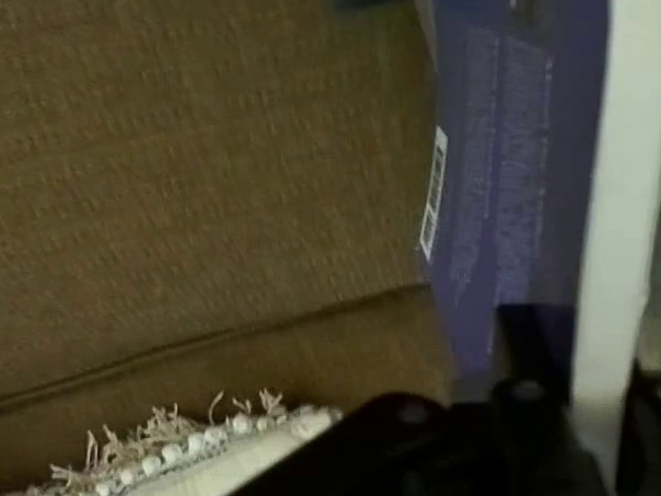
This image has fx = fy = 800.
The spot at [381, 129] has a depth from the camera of 52.5 centimeters.
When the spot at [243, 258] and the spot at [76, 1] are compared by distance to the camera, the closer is the spot at [76, 1].
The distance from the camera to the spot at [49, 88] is 47.7 centimeters.
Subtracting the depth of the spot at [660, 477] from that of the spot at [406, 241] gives 47.7 centimeters.
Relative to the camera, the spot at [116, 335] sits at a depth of 60.6 centimeters.
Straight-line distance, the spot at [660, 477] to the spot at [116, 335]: 53.8 centimeters.
